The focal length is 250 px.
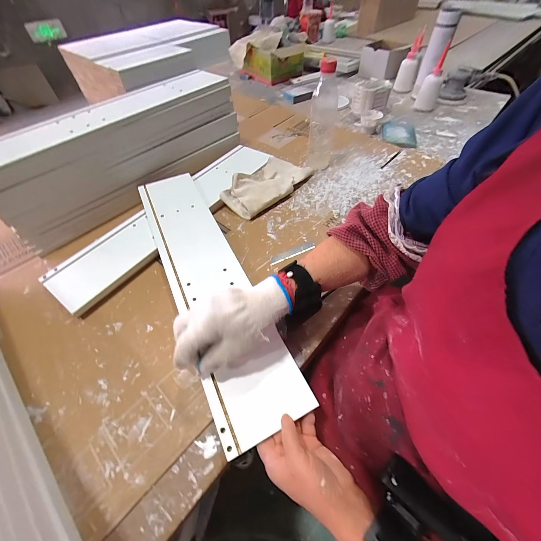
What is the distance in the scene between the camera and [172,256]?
1.478 feet

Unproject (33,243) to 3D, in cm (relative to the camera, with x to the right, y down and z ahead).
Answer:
(-45.7, -5.2, 48.5)

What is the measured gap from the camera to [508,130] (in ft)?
0.631

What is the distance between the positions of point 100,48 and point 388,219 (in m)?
2.181

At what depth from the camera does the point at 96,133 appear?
0.466 metres

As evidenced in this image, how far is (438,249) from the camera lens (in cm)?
20.4

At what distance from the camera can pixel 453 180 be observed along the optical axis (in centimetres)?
23.3

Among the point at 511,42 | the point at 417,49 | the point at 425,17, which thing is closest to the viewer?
the point at 417,49

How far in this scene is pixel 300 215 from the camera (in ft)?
1.820

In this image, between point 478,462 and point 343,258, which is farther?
point 343,258

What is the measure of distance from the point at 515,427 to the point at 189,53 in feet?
7.260

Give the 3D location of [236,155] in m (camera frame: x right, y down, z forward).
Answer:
(-0.091, -0.309, 0.679)

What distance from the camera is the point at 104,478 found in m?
0.292

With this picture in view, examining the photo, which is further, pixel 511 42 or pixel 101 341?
pixel 511 42

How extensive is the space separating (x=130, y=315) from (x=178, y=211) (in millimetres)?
227

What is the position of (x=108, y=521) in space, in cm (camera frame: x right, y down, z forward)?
(-17.5, 27.0, 27.1)

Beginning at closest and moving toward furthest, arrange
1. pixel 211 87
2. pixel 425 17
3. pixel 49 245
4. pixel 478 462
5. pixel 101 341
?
pixel 478 462
pixel 101 341
pixel 49 245
pixel 211 87
pixel 425 17

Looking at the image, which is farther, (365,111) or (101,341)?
(365,111)

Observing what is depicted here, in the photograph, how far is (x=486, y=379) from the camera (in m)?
0.135

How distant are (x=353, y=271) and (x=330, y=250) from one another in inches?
1.53

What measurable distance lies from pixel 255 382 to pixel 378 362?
0.156m

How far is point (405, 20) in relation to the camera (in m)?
1.662

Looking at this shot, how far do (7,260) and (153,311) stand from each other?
1.141ft
